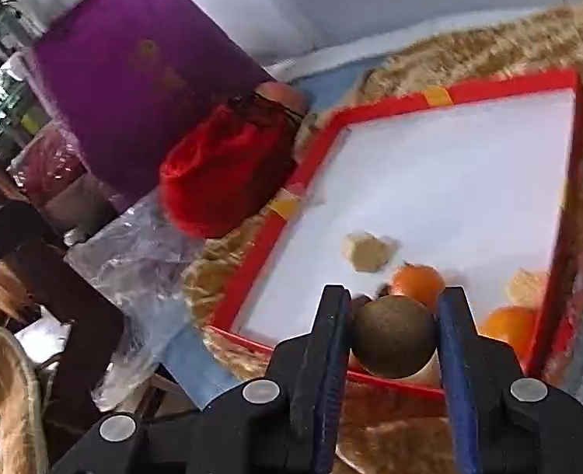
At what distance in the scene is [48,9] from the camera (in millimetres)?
1391

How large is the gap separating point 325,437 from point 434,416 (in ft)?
0.631

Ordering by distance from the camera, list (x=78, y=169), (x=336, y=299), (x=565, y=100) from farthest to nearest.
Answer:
(x=78, y=169)
(x=565, y=100)
(x=336, y=299)

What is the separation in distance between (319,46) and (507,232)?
546 millimetres

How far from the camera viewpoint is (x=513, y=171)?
12.68 inches

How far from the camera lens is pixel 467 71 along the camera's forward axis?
425mm

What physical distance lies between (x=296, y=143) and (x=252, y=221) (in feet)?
0.324

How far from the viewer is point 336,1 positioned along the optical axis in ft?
2.029

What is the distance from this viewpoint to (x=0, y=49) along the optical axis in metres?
1.329

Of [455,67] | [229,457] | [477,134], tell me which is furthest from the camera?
[455,67]

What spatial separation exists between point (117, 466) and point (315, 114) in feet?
1.621

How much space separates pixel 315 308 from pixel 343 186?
0.428ft

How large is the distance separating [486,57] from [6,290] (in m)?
0.793

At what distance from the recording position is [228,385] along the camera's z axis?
38.5 centimetres

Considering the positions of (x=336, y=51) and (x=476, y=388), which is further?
(x=336, y=51)

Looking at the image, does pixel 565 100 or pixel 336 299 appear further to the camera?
pixel 565 100

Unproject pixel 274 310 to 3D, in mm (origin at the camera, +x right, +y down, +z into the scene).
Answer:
(-16, 62, 401)

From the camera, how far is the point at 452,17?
1.682ft

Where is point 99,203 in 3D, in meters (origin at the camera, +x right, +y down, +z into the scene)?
(-0.348, -0.050, 0.810)

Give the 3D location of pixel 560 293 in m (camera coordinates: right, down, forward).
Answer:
(0.149, 0.036, 0.238)

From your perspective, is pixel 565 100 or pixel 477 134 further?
pixel 477 134

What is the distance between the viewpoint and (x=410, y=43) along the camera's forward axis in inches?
19.88

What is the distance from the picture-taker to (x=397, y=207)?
379 mm
